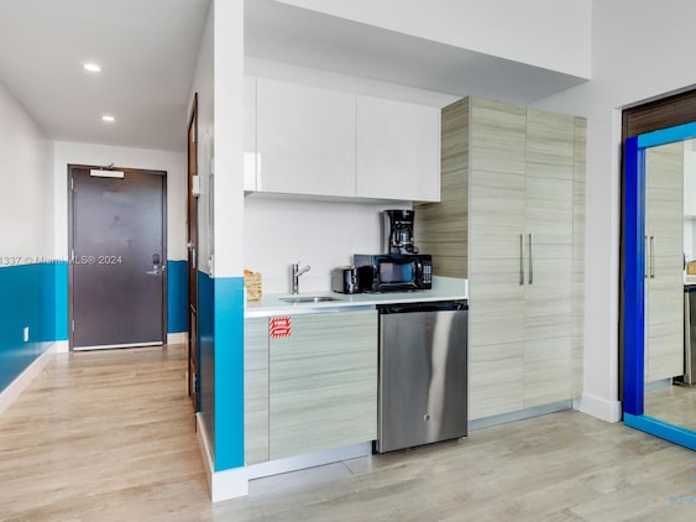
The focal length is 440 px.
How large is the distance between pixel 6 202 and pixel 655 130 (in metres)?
4.65

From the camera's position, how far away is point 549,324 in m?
3.08

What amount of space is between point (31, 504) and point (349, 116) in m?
2.60

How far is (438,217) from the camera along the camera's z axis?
10.0ft

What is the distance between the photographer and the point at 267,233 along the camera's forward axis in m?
2.96

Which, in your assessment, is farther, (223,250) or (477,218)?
(477,218)

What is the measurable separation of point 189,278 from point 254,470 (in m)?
1.91

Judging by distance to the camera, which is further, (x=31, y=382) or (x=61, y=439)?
(x=31, y=382)

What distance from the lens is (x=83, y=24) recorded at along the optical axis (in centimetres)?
249

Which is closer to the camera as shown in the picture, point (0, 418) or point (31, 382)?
point (0, 418)

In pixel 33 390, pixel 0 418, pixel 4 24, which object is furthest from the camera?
pixel 33 390

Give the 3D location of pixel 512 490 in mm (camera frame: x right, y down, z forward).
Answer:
(812, 1132, 2157)

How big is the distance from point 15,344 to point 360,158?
10.5 feet

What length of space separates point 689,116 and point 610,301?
1.24 metres

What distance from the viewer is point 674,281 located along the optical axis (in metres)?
2.72

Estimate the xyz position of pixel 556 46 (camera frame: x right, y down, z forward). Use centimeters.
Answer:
(145, -148, 301)

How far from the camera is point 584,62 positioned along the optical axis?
312 centimetres

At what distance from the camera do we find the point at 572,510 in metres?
1.98

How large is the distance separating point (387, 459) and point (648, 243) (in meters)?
2.18

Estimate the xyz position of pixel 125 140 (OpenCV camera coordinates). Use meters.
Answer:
(-2.49, -1.35, 5.01)

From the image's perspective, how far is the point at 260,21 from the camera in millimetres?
2457

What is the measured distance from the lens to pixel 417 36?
2591 mm

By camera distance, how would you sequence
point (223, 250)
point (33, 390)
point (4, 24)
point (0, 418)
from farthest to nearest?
1. point (33, 390)
2. point (0, 418)
3. point (4, 24)
4. point (223, 250)
